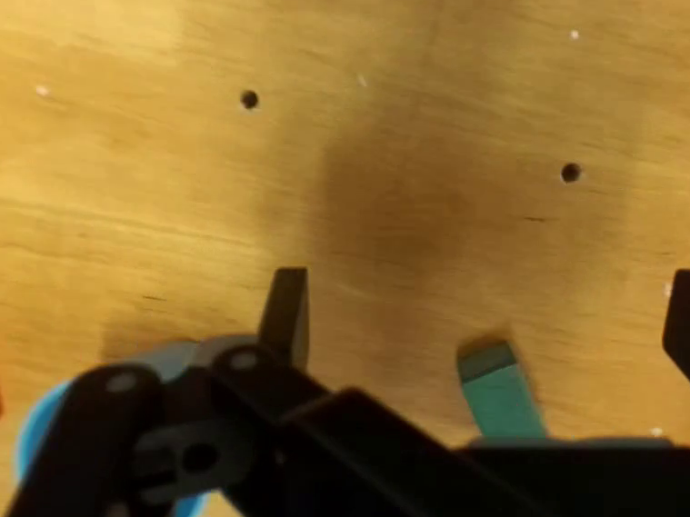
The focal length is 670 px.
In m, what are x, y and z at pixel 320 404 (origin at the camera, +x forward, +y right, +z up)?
(0.096, -0.003, -0.021)

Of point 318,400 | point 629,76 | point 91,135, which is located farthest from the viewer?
point 91,135

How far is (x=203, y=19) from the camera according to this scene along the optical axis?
12.80 inches

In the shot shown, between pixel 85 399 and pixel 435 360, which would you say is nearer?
pixel 85 399

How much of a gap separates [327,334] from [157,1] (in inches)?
7.24

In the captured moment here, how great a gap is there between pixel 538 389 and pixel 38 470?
27.8 cm

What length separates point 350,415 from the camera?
3.67 inches

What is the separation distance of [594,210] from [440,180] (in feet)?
0.247

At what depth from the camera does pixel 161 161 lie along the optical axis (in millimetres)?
336

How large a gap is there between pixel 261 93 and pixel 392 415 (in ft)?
0.849

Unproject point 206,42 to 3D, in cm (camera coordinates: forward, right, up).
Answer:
(32.6, -6.7, 10.6)

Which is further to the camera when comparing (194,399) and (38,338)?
(38,338)

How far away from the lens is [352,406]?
95 mm

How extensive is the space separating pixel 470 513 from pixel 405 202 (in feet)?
0.849

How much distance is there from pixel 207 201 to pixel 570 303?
187 millimetres

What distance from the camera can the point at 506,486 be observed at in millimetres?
78

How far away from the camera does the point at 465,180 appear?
321mm

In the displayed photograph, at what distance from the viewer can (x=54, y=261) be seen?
35.0cm

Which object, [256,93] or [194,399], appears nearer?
[194,399]

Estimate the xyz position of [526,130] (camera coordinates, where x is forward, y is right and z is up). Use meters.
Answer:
(0.315, 0.087, 0.061)

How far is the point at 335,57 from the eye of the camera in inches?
12.62

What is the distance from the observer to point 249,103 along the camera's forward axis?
33.2 cm

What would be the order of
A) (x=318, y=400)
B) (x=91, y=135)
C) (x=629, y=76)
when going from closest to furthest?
(x=318, y=400) → (x=629, y=76) → (x=91, y=135)
